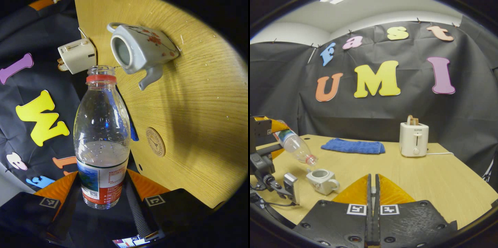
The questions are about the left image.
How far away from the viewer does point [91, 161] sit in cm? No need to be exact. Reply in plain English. Its depth is about 9 centimeters.
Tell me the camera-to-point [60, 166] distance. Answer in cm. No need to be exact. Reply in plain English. Depth: 68 centimeters.
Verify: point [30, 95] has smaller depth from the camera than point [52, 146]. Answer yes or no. Yes
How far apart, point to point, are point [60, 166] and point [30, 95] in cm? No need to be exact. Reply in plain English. The distance is about 63 centimeters.
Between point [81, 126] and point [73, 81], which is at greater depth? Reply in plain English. Point [73, 81].
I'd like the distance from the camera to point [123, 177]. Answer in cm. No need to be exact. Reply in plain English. About 11 centimeters from the camera.
